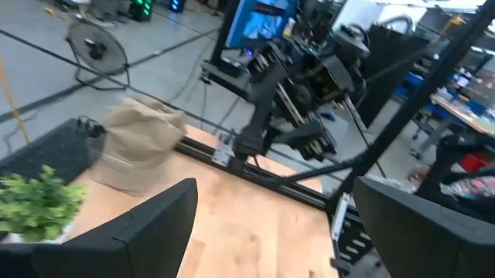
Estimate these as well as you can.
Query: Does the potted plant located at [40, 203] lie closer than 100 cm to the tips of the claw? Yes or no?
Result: yes
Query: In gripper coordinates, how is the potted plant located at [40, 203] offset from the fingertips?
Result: 33.5 cm to the left, then 16.6 cm down, then 23.1 cm forward
